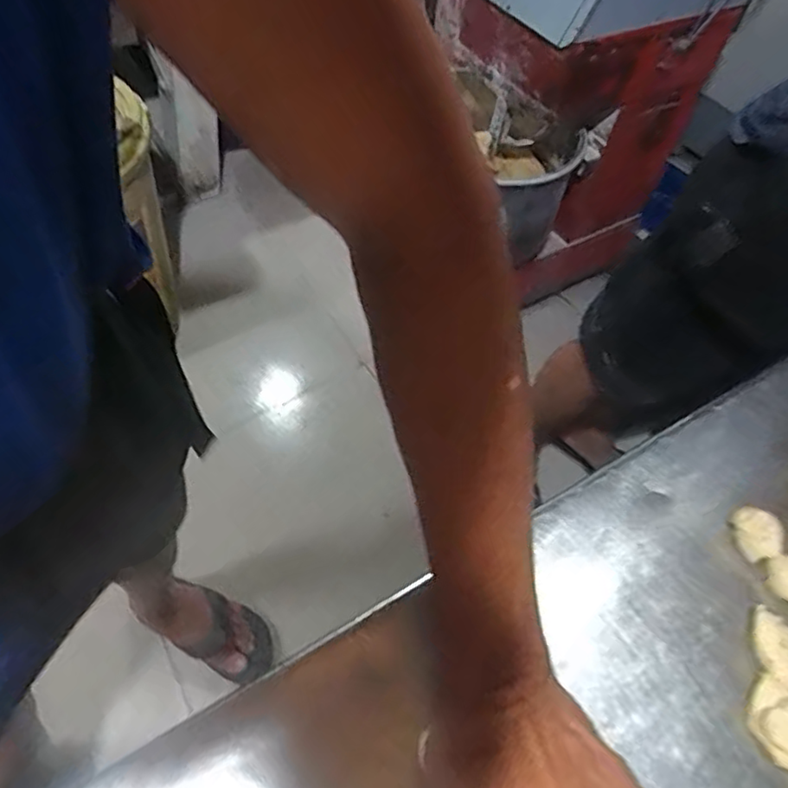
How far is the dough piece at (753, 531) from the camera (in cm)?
38.9
